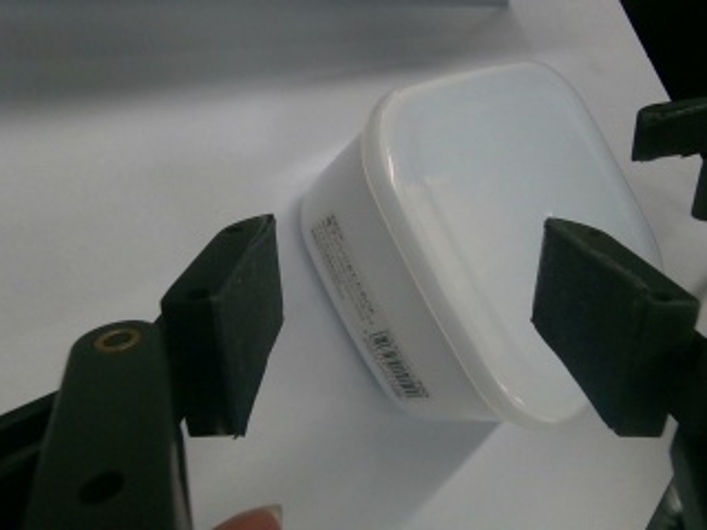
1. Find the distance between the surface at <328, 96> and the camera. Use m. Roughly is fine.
It's about 0.21 metres away.
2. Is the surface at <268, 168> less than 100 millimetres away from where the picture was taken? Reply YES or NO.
NO.
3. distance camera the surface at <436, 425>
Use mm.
Estimated at 190 millimetres.
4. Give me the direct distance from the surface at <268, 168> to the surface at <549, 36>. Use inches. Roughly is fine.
It comes to 11 inches.
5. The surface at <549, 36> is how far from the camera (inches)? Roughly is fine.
Maybe 13 inches.
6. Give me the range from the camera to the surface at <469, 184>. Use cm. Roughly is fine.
That's 14 centimetres.
